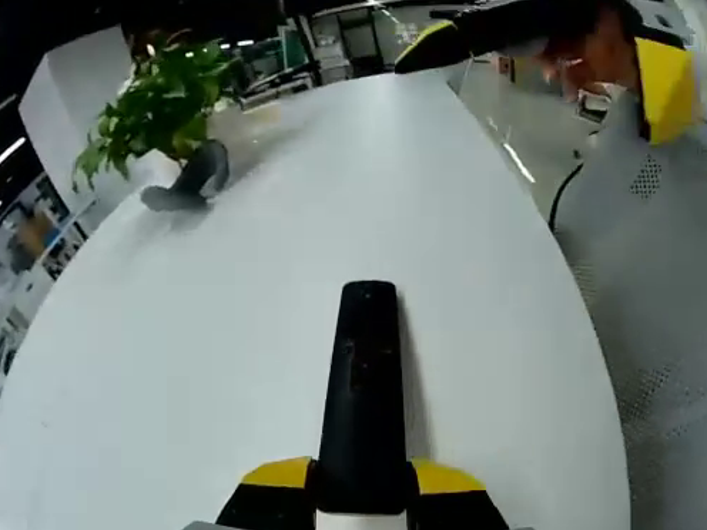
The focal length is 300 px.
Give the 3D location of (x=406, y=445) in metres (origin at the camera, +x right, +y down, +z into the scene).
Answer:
(0.029, 0.099, 0.144)

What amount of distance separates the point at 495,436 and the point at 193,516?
0.666ft

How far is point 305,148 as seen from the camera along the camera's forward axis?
1.699ft

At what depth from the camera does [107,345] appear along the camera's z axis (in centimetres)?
27.7

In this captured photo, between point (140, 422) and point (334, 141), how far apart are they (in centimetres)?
50.4

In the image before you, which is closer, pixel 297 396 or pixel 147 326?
pixel 297 396

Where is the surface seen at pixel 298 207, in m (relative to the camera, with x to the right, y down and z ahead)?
(-0.066, -0.071, 0.359)

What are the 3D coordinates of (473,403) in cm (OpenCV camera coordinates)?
(7.0, 7.9, 15.1)

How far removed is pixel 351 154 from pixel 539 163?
197.9 centimetres

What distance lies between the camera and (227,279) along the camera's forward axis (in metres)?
0.29

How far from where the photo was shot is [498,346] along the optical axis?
0.17 metres

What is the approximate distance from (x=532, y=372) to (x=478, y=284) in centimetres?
8.0

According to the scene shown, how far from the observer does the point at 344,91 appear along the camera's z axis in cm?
91.6

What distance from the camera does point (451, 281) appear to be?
0.22 meters

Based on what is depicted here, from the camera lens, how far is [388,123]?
531 millimetres

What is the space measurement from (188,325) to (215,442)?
0.13 metres

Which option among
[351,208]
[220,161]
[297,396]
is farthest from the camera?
[220,161]

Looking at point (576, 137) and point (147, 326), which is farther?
point (576, 137)

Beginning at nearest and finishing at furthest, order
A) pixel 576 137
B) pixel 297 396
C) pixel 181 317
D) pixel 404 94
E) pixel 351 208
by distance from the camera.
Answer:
pixel 297 396
pixel 181 317
pixel 351 208
pixel 404 94
pixel 576 137

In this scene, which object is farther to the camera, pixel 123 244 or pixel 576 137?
pixel 576 137

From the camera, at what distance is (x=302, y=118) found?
723mm

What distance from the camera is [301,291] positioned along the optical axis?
0.828 ft

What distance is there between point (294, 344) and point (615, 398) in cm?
22.9
